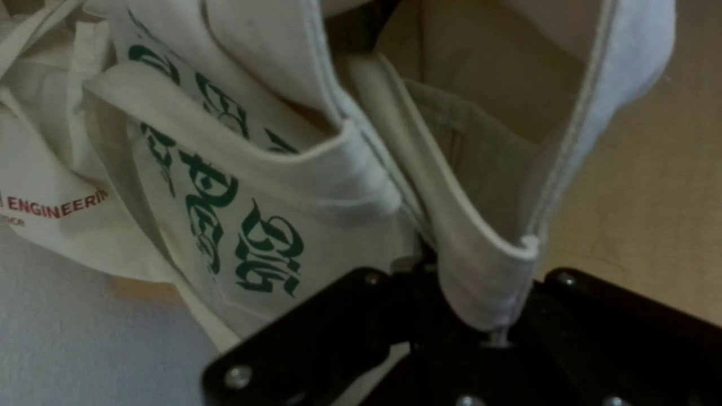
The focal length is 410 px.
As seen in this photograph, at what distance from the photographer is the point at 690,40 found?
9.46 inches

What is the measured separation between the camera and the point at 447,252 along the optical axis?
0.351ft

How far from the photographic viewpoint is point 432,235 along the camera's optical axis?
0.373 ft

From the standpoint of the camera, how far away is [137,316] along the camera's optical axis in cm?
52.9

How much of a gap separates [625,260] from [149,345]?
1.815ft

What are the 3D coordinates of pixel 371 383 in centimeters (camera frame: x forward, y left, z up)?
(11.9, -0.2, -5.2)

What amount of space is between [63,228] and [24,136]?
0.258 feet

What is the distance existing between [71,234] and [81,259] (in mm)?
30

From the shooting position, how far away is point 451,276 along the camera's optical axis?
10.7 centimetres

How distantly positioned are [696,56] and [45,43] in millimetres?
410

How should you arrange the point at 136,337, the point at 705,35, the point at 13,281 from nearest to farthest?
the point at 705,35, the point at 13,281, the point at 136,337

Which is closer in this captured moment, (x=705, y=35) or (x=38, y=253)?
(x=705, y=35)

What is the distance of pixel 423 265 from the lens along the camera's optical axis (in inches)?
5.06

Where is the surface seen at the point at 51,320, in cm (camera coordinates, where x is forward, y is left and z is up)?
(42.8, 32.3, -12.0)

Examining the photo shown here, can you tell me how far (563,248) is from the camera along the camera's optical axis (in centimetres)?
30.9

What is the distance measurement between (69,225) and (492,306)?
0.356 metres

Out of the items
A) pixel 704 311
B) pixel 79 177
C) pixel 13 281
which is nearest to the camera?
pixel 704 311

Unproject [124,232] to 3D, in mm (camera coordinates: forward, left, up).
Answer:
(367, 213, -24)

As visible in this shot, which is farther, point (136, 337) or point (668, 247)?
point (136, 337)

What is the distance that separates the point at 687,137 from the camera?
0.849 ft

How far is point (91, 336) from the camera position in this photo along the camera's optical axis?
0.470m

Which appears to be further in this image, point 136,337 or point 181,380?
point 181,380

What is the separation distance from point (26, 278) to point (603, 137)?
1.702 feet
